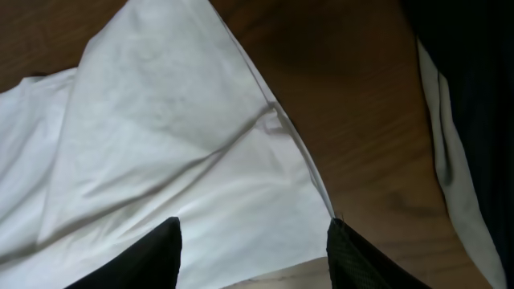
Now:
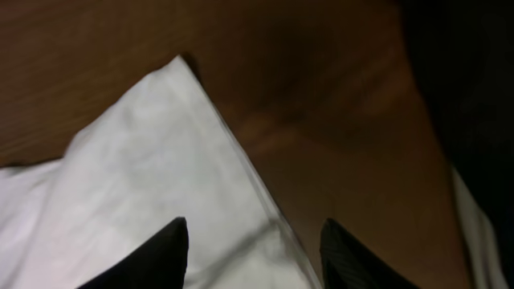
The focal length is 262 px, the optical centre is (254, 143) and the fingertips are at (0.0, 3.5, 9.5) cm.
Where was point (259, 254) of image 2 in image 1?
[259, 130]
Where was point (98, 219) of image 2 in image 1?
[116, 114]
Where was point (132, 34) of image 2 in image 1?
out of view
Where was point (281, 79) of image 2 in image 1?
out of view
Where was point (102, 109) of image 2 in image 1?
[110, 14]
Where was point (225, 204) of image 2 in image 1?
[228, 94]
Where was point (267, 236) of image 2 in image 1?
[266, 117]
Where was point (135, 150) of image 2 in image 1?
[144, 51]
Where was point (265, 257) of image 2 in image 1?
[265, 132]
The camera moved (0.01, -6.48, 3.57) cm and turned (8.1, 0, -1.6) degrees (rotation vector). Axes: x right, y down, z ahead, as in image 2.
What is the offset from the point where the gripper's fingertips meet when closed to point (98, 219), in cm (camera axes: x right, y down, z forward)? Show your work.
Same point in image 1: (116, 114)
Lens distortion: small
Without the rotation = (116, 114) rotated by (-8.1, 0, 1.6) degrees = (117, 147)
Disparity in y = 147 - 219 = -72 px
Pixels from centre = 147 - 143 = 4 px
Depth = (focal length * move down - pixels from centre * move ahead) / disparity = (262 * (-6.48) - 4 * 3.57) / (-72) = (-1697.76 - 14.28) / (-72) = -1712.04 / (-72) = 23.8 cm
Right of the camera ~ -14.4 cm
Down from the camera ~ 7.0 cm
From the fingertips = (right, down, depth) - fingertips = (-14.4, 7.0, 23.8) - (0.0, 3.5, 9.5) = (-14.4, 3.5, 14.3) cm
Between the fingers? no
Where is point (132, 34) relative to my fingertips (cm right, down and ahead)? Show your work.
Same point in image 1: out of view, so can't triangulate
Depth ~ 24.7 cm
Right of the camera ~ -11.7 cm
Down from the camera ~ -10.4 cm
From the fingertips = (right, down, depth) - fingertips = (-11.7, -10.4, 24.7) - (0.0, 3.5, 9.5) = (-11.7, -13.9, 15.2) cm
Between the fingers? no
